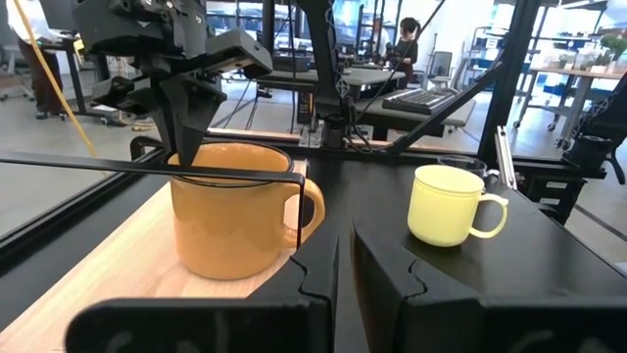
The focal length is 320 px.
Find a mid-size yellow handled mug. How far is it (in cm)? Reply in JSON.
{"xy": [447, 190], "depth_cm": 38.3}
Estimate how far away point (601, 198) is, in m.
2.78
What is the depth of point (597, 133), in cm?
71.5
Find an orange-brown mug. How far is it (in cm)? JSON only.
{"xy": [231, 230], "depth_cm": 26.0}
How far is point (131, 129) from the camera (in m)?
3.59
